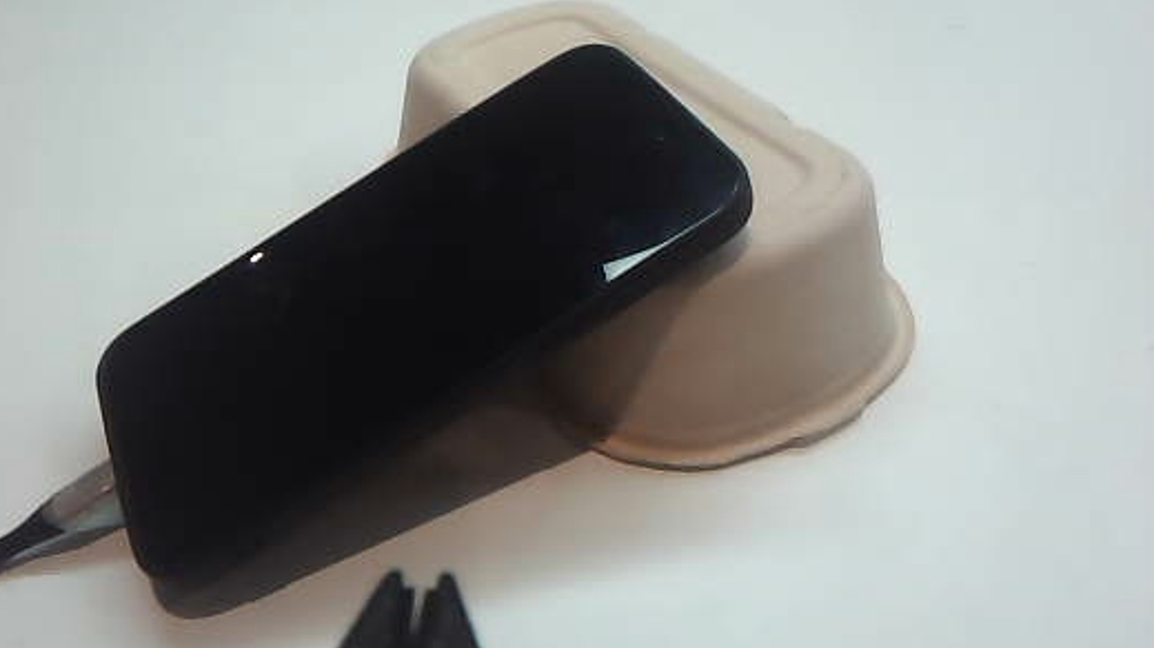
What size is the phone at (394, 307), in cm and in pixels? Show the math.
Real span ≈ 16.2 cm
Edge pixels: (123, 504), (678, 102)
Apparent span = sqrt((678 - 123)^2 + (504 - 102)^2) = 685 px
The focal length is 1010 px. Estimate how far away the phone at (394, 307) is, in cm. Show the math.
Distance from the camera = focal length * real span / apparent span = 1010 * 16.2 / 685 = 23.9 cm
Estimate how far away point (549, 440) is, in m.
0.262
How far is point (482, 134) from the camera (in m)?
0.265
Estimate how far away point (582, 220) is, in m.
0.236
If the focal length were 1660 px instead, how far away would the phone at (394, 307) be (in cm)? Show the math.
Distance from the camera = focal length * real span / apparent span = 1660 * 16.2 / 685 = 39.3 cm
